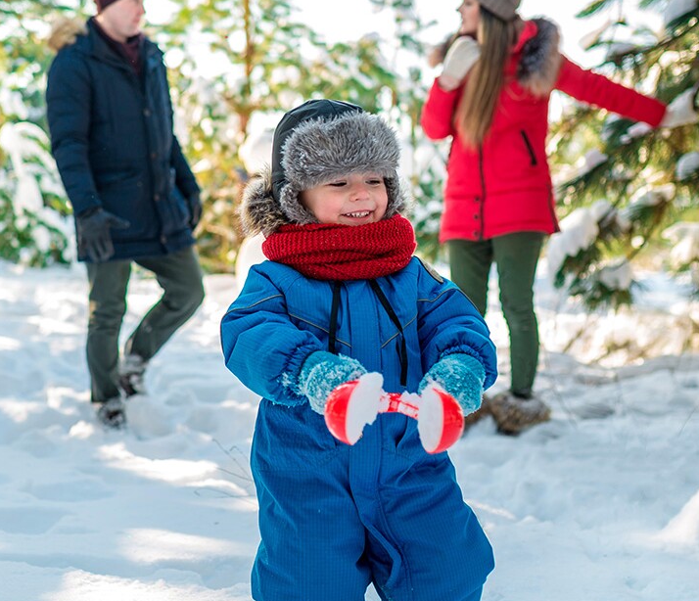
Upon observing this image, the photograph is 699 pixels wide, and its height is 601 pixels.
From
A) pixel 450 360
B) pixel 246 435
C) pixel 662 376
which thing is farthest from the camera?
pixel 662 376

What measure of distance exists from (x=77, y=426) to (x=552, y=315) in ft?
16.5

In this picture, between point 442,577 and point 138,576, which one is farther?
point 138,576

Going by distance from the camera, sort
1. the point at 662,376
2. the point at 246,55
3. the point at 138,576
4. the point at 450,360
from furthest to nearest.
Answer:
the point at 246,55
the point at 662,376
the point at 138,576
the point at 450,360

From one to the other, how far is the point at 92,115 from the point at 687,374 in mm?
3687

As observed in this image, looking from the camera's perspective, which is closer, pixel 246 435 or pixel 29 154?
pixel 246 435

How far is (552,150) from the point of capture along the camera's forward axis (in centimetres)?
433

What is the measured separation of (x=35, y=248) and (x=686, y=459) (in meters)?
7.91

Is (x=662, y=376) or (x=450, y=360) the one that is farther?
(x=662, y=376)

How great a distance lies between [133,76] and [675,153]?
9.11 feet

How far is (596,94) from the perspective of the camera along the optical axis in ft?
10.6

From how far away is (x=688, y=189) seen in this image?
3743 millimetres

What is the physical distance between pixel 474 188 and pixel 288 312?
6.45 feet

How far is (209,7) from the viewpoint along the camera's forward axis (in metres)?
6.74

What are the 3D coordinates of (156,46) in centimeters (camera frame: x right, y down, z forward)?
(-92, -120, 343)

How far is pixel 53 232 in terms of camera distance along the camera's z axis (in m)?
8.87

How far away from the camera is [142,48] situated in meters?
3.39

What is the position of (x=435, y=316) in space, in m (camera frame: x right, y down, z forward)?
(0.19, 0.04, 1.62)

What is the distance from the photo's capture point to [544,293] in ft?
30.2

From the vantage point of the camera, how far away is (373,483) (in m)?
1.47

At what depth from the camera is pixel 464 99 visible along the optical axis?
3.21m

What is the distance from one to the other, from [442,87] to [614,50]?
1.02 metres

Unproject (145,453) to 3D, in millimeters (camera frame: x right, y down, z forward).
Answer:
(-881, 661, 3126)
